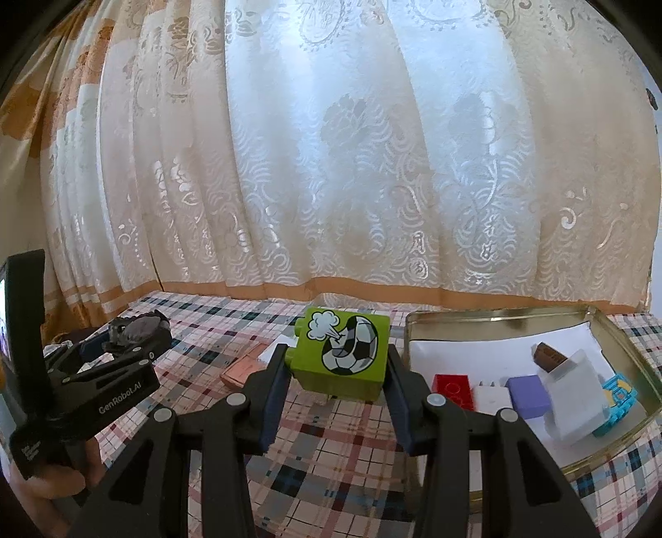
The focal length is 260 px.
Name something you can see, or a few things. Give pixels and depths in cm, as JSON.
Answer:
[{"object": "pink flat box", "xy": [242, 368], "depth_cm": 25.0}, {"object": "purple block", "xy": [527, 393], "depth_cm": 16.0}, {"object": "open gold tin", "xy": [496, 317], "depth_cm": 25.1}, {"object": "green block", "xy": [343, 352], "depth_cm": 10.0}, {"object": "white block", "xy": [492, 397], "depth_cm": 16.7}, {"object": "red brick", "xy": [452, 387], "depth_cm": 18.5}]

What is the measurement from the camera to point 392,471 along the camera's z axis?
0.493ft

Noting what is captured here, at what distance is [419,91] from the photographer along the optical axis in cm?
22.7

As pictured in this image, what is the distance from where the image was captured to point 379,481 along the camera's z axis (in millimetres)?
144

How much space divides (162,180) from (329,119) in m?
0.337

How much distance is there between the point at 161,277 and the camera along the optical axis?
0.505 m

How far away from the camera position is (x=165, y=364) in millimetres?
278

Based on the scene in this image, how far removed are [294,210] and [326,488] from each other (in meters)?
0.341

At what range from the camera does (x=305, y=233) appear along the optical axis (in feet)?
1.237

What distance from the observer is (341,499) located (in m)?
0.132

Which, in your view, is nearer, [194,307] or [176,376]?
[176,376]

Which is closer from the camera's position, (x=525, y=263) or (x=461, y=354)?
(x=461, y=354)

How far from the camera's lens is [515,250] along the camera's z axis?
0.886ft

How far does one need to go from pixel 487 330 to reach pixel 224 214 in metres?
0.409

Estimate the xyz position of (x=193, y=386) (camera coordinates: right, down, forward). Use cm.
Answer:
(-16.2, 11.6, 24.4)

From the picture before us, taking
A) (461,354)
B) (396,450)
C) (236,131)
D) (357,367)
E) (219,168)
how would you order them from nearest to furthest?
(357,367), (396,450), (461,354), (236,131), (219,168)

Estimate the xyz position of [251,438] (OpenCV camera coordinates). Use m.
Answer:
(-0.024, 0.045, 0.063)
